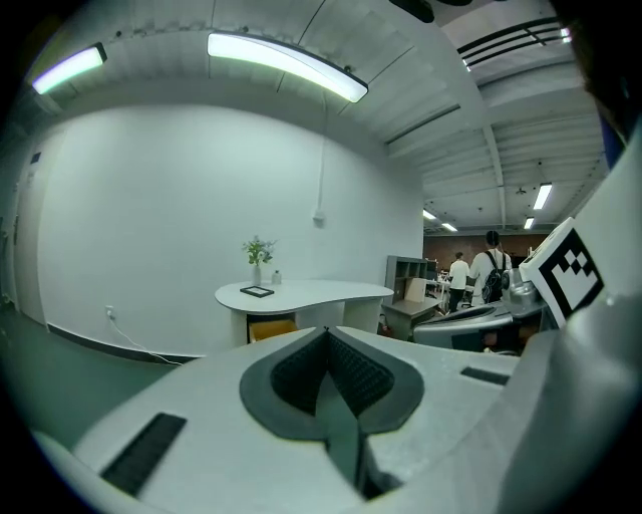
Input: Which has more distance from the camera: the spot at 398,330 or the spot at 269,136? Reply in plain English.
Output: Probably the spot at 398,330.
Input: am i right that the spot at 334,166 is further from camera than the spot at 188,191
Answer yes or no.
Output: Yes.
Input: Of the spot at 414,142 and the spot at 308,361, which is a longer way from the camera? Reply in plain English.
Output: The spot at 414,142 is deeper.
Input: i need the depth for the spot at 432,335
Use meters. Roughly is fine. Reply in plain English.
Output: The spot at 432,335 sits about 0.11 m away.
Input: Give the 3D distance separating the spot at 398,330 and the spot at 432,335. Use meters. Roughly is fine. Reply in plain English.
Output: I get 1.80 m.
